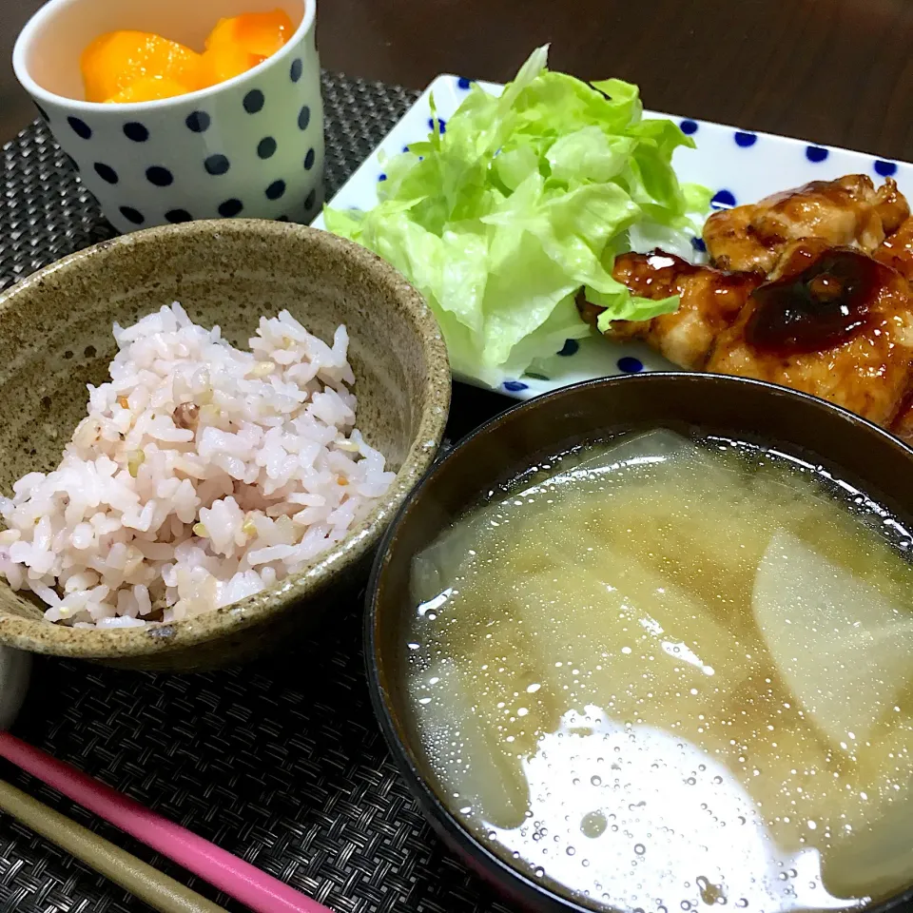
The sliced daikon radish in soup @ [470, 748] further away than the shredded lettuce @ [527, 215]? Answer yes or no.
no
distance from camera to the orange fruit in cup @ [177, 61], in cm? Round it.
It's 37 centimetres away.
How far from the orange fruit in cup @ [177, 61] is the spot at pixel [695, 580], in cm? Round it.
Best guess: 21 centimetres.
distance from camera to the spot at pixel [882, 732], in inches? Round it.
I'd estimate 10 inches.
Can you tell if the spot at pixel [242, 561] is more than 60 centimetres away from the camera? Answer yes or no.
no
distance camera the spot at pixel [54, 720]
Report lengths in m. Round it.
I'd estimate 0.30 metres.
